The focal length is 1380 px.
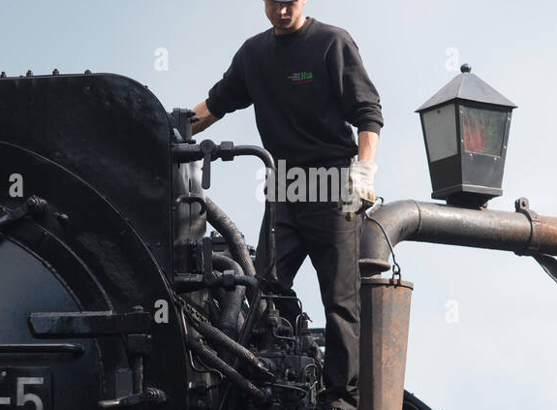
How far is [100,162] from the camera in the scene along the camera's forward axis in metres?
4.43

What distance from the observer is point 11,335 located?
424 cm

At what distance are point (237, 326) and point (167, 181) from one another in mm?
624

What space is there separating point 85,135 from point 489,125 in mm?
5591

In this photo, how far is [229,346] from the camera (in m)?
4.41

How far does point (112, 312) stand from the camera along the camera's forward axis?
4.22 meters

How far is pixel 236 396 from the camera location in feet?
14.3

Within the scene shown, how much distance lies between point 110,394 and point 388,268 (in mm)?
3449

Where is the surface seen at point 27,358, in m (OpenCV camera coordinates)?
(-0.76, 0.47, 4.22)

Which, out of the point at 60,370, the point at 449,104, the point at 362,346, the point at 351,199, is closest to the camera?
the point at 60,370

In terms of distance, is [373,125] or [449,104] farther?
[449,104]

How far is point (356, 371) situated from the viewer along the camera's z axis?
17.0 ft

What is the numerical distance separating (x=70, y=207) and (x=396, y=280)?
3.17m

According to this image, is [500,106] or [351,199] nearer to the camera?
[351,199]

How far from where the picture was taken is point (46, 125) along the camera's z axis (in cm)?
448

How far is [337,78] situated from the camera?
17.2 ft

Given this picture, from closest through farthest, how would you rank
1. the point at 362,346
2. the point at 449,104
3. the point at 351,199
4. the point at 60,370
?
1. the point at 60,370
2. the point at 351,199
3. the point at 362,346
4. the point at 449,104

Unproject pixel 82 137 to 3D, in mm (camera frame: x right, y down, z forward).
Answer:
(-627, -217, 4453)

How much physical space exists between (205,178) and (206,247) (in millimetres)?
221

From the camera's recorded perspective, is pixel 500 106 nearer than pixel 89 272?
No

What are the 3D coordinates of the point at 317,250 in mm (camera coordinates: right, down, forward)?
(146, 171, 5203)

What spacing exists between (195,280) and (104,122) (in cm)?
59

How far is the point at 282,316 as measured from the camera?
5.15 m
